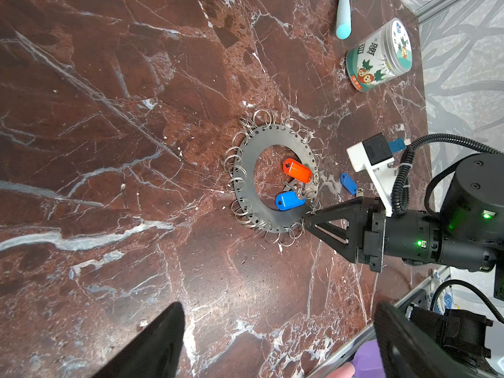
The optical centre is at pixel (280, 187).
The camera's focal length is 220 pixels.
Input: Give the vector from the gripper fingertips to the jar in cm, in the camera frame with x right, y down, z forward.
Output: (17.1, -25.8, 27.9)
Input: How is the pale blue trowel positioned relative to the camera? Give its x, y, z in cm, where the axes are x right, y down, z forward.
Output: (10.9, -27.0, 37.8)
